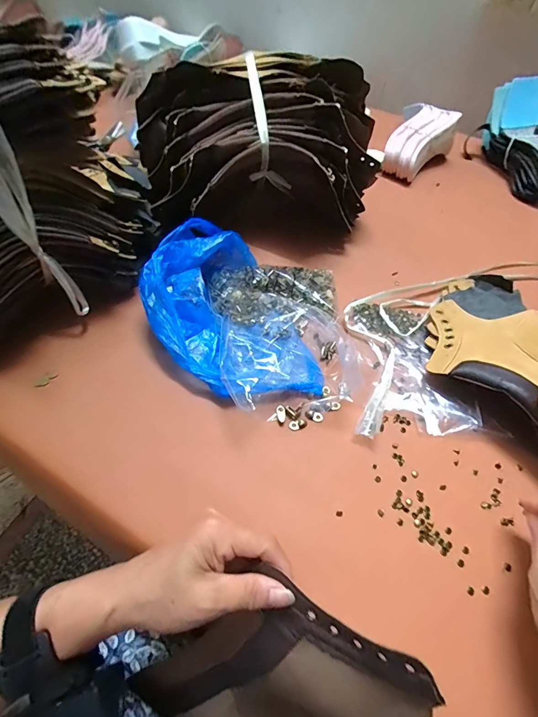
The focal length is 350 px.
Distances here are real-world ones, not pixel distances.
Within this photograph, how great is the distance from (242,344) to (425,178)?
52.2cm

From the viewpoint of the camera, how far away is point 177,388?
0.43 metres

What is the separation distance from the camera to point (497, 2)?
0.66 m

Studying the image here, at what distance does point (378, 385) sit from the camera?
384mm

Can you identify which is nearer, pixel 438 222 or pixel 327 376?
pixel 327 376

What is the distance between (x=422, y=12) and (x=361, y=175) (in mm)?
630

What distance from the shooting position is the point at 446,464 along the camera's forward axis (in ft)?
1.13

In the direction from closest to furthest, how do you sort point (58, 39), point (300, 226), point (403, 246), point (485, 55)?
point (300, 226)
point (403, 246)
point (485, 55)
point (58, 39)

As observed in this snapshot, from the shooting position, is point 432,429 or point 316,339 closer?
point 432,429

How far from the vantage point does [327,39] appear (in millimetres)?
1260

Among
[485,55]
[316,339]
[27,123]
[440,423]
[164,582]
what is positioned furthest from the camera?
[485,55]

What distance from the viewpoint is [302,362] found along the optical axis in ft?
1.32

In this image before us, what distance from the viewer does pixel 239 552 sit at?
24.0 cm

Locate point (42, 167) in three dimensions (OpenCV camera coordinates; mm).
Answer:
(-224, -189, 351)

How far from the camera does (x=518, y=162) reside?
64.3 cm

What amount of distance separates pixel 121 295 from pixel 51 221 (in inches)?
4.98

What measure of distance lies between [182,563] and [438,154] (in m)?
0.79

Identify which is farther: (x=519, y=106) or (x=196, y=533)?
(x=519, y=106)

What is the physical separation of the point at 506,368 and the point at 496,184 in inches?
19.25

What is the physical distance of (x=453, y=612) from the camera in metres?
0.28

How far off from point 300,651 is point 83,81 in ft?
1.66

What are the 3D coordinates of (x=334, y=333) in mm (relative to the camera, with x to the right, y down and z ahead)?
(79, -30, 426)

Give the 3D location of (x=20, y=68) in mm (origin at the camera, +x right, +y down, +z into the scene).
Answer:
(-190, -222, 271)
